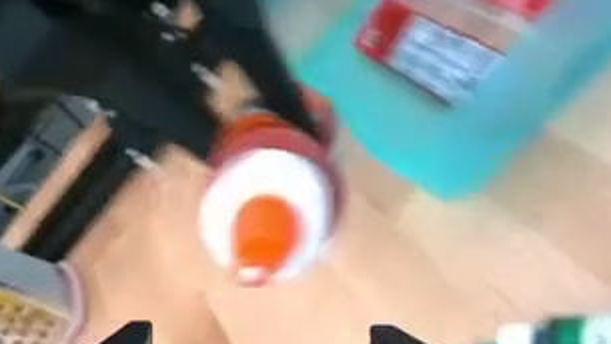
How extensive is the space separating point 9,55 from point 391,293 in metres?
0.284

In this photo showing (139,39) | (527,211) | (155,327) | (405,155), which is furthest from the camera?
(155,327)

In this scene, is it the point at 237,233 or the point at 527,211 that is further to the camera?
the point at 527,211

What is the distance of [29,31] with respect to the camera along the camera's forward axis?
0.162 meters

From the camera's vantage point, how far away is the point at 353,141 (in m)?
0.482

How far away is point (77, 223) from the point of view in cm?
67.1

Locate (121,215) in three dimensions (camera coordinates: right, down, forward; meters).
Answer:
(-0.189, 0.044, 0.645)

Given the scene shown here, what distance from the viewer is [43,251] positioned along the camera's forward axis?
0.680 m

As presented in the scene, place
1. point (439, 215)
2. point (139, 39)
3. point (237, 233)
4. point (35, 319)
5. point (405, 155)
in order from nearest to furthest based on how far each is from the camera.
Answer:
point (237, 233) < point (139, 39) < point (439, 215) < point (405, 155) < point (35, 319)

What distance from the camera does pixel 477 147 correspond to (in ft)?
1.235

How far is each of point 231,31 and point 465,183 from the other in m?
0.252

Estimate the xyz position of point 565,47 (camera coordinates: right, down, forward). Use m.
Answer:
(0.129, -0.062, 0.363)

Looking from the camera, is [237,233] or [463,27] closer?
[237,233]

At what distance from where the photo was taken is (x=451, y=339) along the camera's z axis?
14.00 inches

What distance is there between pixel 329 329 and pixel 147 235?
9.89 inches

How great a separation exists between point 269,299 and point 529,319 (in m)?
0.179

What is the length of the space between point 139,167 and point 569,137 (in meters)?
0.425

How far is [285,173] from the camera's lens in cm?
14.4

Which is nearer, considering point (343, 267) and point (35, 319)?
point (343, 267)

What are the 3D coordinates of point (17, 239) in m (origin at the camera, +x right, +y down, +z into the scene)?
(-0.348, 0.079, 0.737)

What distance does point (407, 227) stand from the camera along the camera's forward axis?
413 mm

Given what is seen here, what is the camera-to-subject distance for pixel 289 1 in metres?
0.553

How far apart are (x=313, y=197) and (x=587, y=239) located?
244 mm
